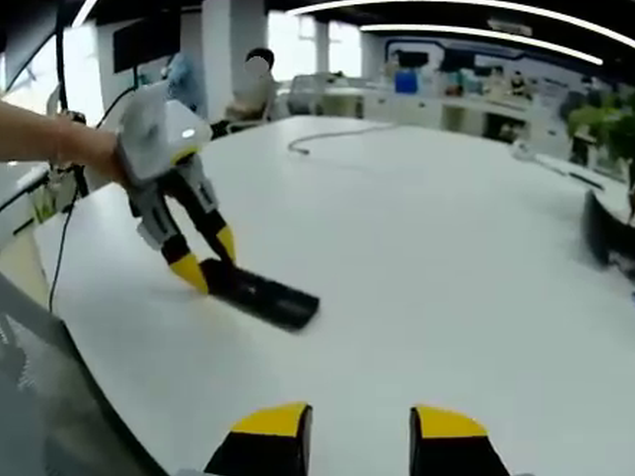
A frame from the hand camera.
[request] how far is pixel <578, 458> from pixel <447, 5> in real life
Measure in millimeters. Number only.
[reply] 5490
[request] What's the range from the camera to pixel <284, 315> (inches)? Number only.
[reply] 10.2
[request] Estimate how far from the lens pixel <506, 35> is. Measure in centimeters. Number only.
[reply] 337.2
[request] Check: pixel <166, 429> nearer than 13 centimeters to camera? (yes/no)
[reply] No
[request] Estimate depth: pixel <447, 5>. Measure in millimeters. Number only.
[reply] 3484
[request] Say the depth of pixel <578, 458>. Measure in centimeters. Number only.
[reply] 10.9
